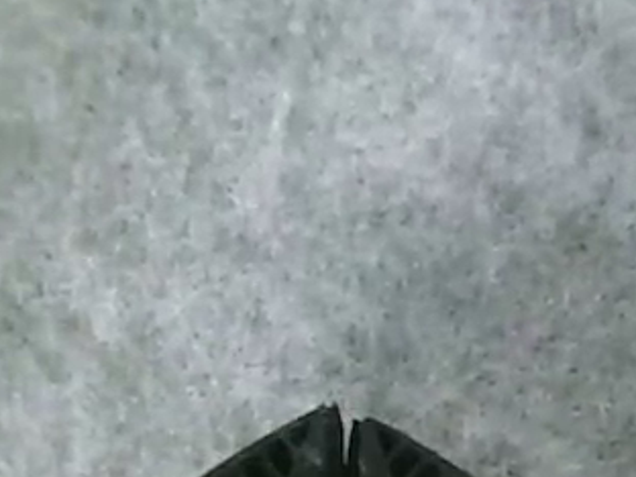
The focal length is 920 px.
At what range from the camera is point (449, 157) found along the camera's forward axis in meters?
0.121

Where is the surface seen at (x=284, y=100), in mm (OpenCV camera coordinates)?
(-4, -18, 122)

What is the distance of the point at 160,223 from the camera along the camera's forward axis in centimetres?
12.7

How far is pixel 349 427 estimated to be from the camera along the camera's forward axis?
13.0 cm

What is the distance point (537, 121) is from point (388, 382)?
0.041 metres

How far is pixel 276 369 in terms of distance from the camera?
0.424ft

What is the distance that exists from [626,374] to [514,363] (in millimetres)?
16

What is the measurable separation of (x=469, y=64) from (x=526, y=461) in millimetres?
56

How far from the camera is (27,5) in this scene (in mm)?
123

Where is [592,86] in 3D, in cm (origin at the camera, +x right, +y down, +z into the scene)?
(3.6, -2.0, 11.8)

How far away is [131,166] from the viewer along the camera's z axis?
4.93 inches

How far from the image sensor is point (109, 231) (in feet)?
0.418

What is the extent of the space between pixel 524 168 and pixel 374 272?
2.5 centimetres

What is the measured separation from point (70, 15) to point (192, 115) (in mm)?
19

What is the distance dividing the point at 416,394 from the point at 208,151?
0.144 feet

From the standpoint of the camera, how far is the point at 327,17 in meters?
0.119

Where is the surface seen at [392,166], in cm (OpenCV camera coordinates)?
(1.0, -1.0, 12.2)

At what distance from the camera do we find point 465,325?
125 mm
